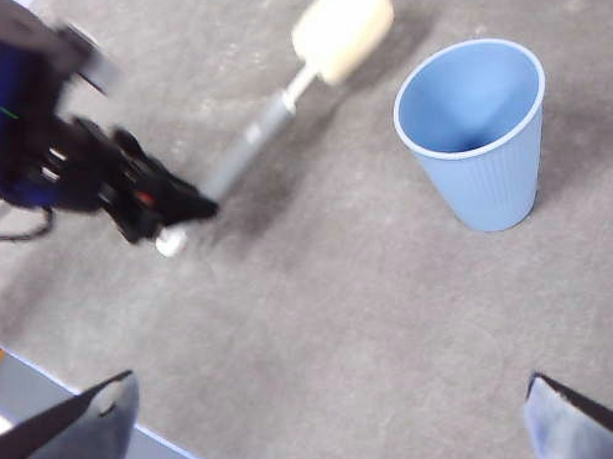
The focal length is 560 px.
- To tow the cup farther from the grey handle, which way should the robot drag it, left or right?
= right
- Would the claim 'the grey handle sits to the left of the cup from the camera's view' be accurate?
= yes
